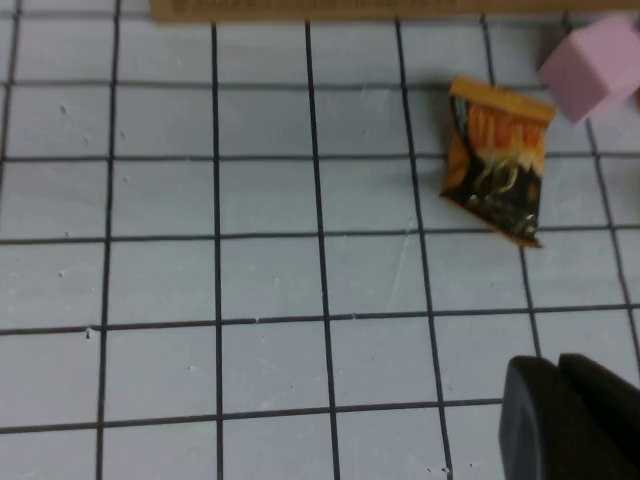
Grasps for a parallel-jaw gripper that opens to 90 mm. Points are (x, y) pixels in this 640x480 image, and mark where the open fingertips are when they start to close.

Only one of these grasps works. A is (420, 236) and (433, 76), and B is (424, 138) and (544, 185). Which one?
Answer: B

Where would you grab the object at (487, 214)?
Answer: [[425, 157], [551, 183]]

